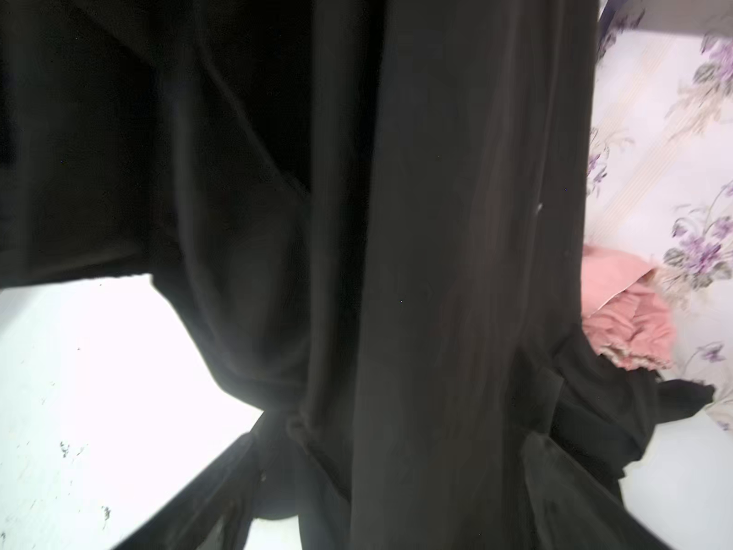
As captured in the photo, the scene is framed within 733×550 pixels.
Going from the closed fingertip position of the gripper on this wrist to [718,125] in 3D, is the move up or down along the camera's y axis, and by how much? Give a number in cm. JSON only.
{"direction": "up", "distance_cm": 22.4}

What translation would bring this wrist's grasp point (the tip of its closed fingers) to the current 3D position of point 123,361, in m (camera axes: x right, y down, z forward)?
(-0.211, 0.019, 0.185)

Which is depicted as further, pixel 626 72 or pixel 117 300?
pixel 626 72

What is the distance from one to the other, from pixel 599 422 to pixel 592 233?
355mm

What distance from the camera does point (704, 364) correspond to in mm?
343

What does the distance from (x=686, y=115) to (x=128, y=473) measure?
690mm

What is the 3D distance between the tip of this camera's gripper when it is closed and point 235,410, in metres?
0.206

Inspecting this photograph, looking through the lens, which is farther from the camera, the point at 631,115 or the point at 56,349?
the point at 631,115

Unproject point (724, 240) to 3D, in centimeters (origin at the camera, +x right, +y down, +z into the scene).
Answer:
(42.9, -3.8, 33.7)

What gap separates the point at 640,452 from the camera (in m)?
0.237

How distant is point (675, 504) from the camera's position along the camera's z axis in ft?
0.800

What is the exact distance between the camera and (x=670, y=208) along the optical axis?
392mm

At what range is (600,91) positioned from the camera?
49.3cm

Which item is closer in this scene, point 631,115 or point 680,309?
point 680,309

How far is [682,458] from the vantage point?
0.275 meters

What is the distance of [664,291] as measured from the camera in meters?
0.388

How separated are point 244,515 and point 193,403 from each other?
0.203 m

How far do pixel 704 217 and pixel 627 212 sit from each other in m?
0.091

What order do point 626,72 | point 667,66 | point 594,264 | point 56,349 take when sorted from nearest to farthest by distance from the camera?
point 56,349, point 594,264, point 667,66, point 626,72

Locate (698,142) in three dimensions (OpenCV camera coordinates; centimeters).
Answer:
(43.0, -16.1, 36.6)

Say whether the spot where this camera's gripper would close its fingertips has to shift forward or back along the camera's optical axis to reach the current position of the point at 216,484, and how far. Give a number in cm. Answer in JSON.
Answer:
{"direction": "back", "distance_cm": 1.9}

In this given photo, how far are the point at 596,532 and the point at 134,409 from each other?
298 millimetres

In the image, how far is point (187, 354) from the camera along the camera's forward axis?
0.955 ft

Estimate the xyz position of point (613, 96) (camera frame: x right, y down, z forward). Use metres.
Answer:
(0.404, -0.273, 0.474)

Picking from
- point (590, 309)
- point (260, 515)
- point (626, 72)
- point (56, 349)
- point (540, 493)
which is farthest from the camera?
point (626, 72)

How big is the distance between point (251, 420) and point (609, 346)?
0.377 m

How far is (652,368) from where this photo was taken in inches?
12.52
